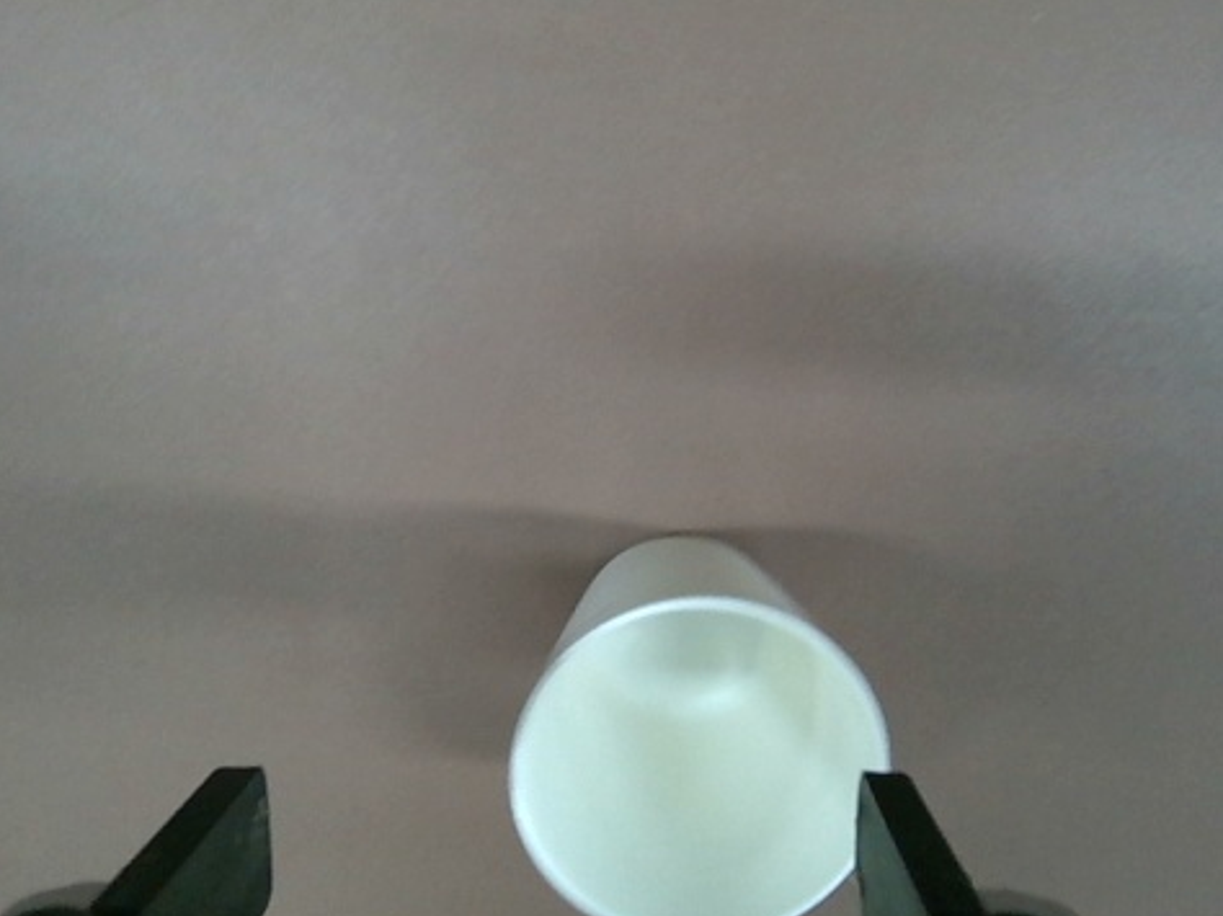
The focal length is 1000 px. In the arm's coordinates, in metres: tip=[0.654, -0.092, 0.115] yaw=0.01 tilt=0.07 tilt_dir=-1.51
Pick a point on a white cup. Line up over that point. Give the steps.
White cup: pixel (700, 734)
Spot straight below the gripper: (587, 597)
Offset right in the image ≈ 0.032 m
Offset up in the image ≈ -0.035 m
Image right, in the arm's axes = (cos(yaw), sin(yaw)) = (cos(0.01), sin(0.01)) = (1.000, 0.010)
Image up, in the arm's axes = (-sin(yaw), cos(yaw)) = (-0.010, 1.000)
Move = offset right × image right + offset up × image up = 0.032 × (1.000, 0.010) + (-0.035) × (-0.010, 1.000) = (0.032, -0.035) m
Goal = tip + move = (0.654, -0.092) + (0.032, -0.035) = (0.686, -0.127) m
Length of the move = √(0.032² + (-0.035)²) = 0.047 m
Lined up already (within 0.02 m)? 0.047 ≥ 0.02, so no
